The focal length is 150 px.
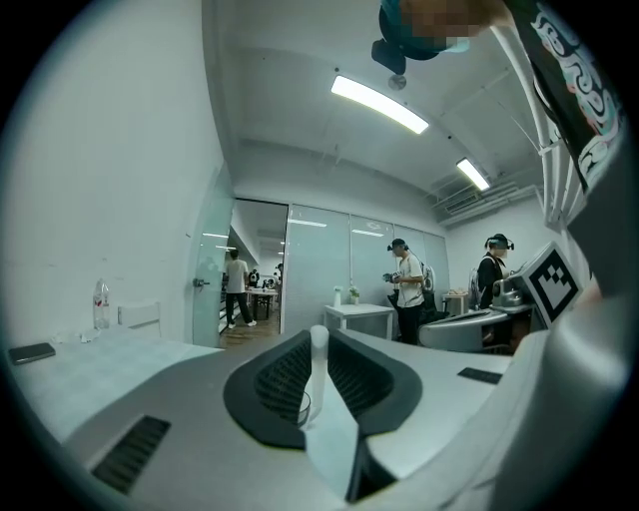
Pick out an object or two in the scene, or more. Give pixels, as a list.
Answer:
- white straw [314,375]

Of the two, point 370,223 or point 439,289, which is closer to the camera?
point 370,223

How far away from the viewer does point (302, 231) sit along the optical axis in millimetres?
2357

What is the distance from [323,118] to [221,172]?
167.5cm

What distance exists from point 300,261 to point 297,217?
2.398 ft

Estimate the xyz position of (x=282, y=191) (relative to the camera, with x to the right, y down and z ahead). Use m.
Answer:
(-0.629, -1.061, 2.370)

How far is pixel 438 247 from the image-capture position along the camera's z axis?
3.55m

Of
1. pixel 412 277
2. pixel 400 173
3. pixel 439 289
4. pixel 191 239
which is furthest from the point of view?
pixel 439 289

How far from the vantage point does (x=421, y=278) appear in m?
1.77

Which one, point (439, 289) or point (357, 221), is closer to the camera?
point (357, 221)

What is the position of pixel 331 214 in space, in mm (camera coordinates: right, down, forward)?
(215, -709, 2581)

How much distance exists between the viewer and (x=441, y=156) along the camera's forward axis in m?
2.15

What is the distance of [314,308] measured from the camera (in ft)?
7.16

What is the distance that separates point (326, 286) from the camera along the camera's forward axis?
2312 mm

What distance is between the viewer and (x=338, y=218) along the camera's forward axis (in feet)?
8.57

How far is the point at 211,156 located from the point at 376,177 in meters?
3.23

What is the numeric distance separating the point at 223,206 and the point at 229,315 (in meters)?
2.32

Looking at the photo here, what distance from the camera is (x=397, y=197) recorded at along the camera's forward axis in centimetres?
329.4
